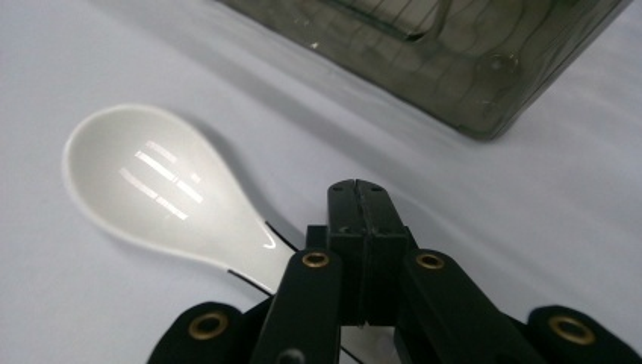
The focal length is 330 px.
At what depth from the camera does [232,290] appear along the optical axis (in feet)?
0.29

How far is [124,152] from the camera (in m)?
0.11

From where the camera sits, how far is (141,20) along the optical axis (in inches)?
5.87

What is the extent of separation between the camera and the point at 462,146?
0.12 m

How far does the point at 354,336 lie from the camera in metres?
0.08

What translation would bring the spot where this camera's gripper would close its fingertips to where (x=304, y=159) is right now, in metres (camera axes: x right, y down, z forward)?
(-0.014, -0.014, 0.007)

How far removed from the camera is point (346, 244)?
72 mm

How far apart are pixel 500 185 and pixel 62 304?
0.15 meters

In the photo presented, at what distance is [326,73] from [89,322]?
12.0 centimetres

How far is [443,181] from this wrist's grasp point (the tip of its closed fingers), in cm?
3.4

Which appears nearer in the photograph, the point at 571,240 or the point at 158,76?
the point at 571,240

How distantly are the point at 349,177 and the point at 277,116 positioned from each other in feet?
0.12

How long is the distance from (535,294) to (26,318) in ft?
0.53

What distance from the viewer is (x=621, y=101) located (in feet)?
0.39

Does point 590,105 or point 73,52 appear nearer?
point 590,105

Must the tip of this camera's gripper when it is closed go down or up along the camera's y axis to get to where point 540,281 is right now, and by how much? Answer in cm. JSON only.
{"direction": "down", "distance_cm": 2.4}

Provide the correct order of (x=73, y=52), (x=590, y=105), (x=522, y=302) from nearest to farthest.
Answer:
(x=522, y=302) → (x=590, y=105) → (x=73, y=52)

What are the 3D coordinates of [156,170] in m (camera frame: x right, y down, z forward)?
(-0.051, -0.003, 0.102)

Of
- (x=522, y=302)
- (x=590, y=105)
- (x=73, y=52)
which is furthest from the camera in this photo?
(x=73, y=52)

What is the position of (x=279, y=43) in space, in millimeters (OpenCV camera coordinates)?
(-17, -59, 139)

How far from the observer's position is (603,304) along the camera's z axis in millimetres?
96

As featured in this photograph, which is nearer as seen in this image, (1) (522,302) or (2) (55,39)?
(1) (522,302)

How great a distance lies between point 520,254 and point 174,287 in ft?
0.36

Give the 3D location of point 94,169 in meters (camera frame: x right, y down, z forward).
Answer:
(-0.073, -0.004, 0.105)

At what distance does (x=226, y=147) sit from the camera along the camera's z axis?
0.12 m

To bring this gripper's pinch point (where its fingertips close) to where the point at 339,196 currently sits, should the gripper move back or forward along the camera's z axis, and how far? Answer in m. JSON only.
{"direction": "back", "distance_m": 0.025}

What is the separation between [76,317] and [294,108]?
103 millimetres
